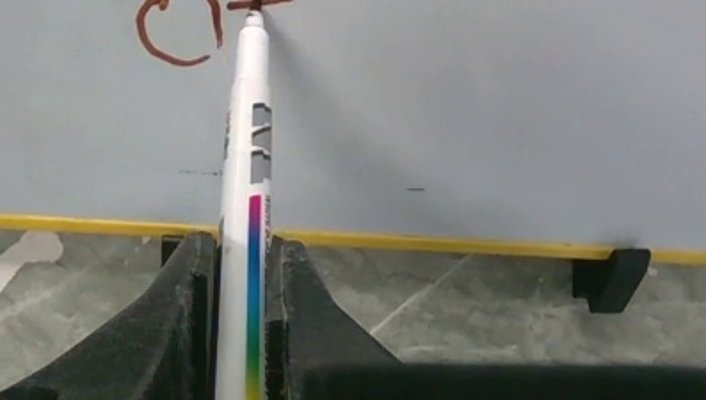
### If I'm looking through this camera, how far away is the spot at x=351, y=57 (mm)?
219

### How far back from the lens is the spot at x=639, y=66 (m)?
0.231

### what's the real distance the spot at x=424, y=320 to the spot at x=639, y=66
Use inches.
4.8

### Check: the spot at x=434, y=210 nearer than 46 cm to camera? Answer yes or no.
Yes

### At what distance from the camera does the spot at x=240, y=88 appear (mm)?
175

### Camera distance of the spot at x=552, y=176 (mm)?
258

